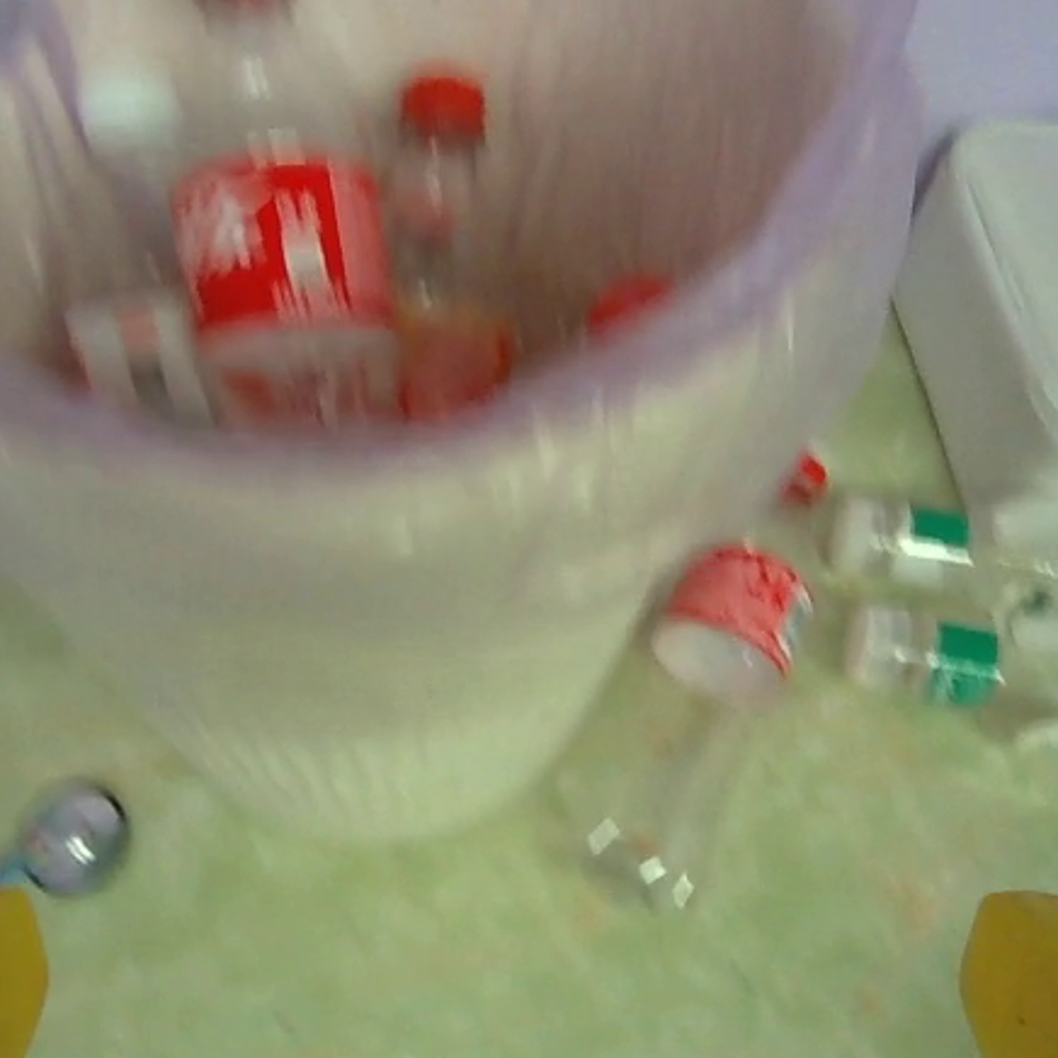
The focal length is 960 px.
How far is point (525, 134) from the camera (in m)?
0.355
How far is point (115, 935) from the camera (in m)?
0.397
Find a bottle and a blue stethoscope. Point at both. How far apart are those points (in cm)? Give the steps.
Bottle: pixel (277, 200), depth ~ 26.0 cm
Blue stethoscope: pixel (71, 848), depth ~ 40.7 cm
Gap in the image plane ~ 25.0 cm
Depth gap = 40.7 - 26.0 = 14.7 cm
Straight-line distance = sqrt(gap in the image plane**2 + depth gap**2) = sqrt(25.0**2 + 14.7**2) = 29.0 cm
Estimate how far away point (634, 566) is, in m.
0.178
